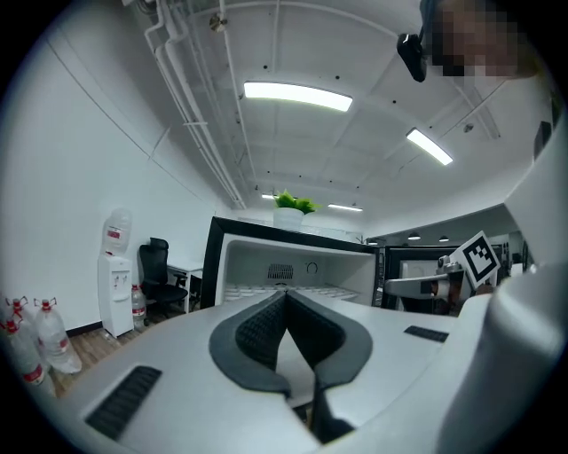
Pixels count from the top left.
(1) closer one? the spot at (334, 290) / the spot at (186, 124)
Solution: the spot at (334, 290)
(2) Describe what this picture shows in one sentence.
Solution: A wide-angle view from a gripper shows a white-walled room with an open box-like appliance topped by a potted plant, a water dispenser, large water bottles and a black office chair.
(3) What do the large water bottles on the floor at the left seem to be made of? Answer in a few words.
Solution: Clear plastic
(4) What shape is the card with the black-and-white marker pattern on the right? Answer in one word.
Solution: Square
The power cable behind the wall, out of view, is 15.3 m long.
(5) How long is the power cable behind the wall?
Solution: The power cable behind the wall is 15.3 m long.
